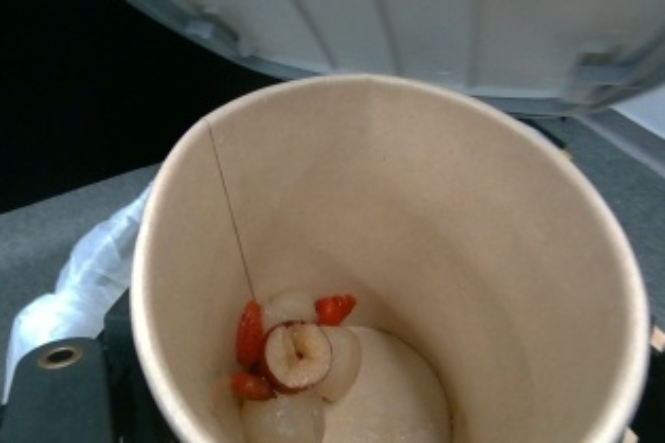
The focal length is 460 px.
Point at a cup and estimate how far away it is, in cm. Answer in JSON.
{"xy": [458, 223], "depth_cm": 11.7}
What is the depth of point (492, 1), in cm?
13.8
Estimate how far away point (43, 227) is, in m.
1.429
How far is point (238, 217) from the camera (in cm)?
10.9
